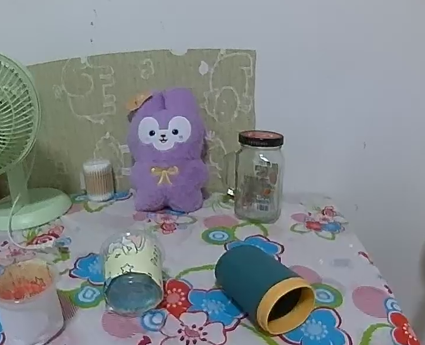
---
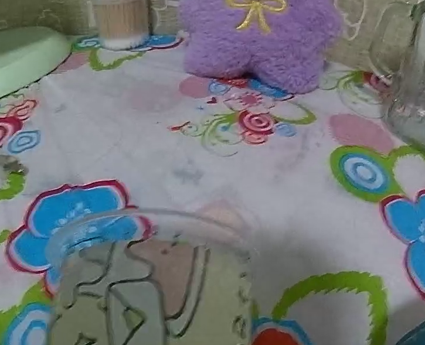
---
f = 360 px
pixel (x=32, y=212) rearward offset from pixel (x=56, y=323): 4.0 inches
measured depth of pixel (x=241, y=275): 4.0 inches
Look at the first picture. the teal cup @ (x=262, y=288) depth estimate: 13.1 inches
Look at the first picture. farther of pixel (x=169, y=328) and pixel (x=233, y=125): pixel (x=233, y=125)
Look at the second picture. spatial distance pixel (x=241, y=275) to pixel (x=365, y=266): 4.2 inches
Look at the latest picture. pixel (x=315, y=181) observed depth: 8.7 inches
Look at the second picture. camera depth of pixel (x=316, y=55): 11.3 inches
